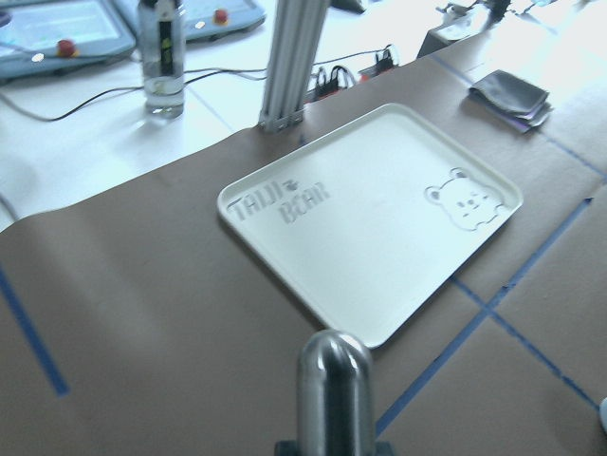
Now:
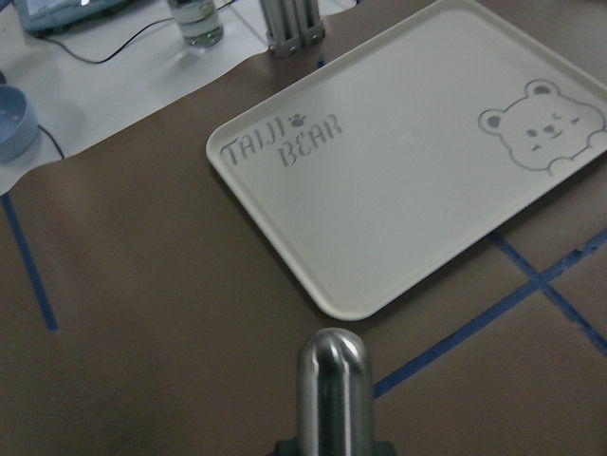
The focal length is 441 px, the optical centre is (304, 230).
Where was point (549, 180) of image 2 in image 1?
[479, 237]
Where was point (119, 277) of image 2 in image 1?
[147, 320]
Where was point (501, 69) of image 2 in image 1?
[431, 159]
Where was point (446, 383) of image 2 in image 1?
[446, 386]
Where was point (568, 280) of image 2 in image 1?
[504, 307]
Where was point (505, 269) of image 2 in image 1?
[465, 300]
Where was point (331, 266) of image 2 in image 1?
[342, 302]
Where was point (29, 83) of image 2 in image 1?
out of view
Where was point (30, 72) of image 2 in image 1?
out of view
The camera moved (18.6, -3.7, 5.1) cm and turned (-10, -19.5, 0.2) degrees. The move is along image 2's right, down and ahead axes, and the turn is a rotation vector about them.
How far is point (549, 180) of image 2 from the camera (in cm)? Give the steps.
In image 1: (479, 237)
Lens distortion: small
Corrected for the turn = (479, 237) rotated by (10, 19.5, -0.2) degrees = (694, 150)
Parallax in x = 694 − 549 = 145 px
Pixels from centre = 694 − 304 = 390 px
Depth = (focal length × move right − pixels from centre × move ahead) ÷ parallax = (441 × 18.6 − 390 × 5.1) ÷ 145 = (8202.6 − 1989) ÷ 145 = 6213.6 ÷ 145 = 42.9 cm
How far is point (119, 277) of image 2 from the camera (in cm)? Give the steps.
In image 1: (147, 320)
Lens distortion: small
Corrected for the turn = (147, 320) rotated by (10, 19.5, -0.2) degrees = (305, 239)
Parallax in x = 305 − 119 = 186 px
Pixels from centre = 305 − 304 = 1 px
Depth = (focal length × move right − pixels from centre × move ahead) ÷ parallax = (441 × 18.6 − 1 × 5.1) ÷ 186 = (8202.6 − 5.1) ÷ 186 = 8197.5 ÷ 186 = 44.1 cm
